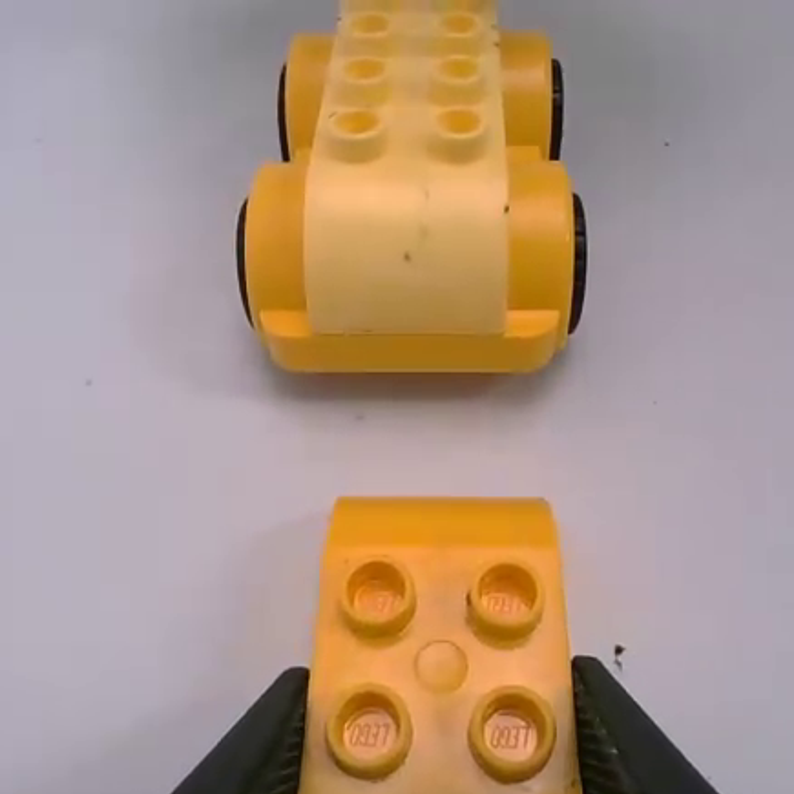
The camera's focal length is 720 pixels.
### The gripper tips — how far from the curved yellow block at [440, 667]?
roughly 1.2 cm

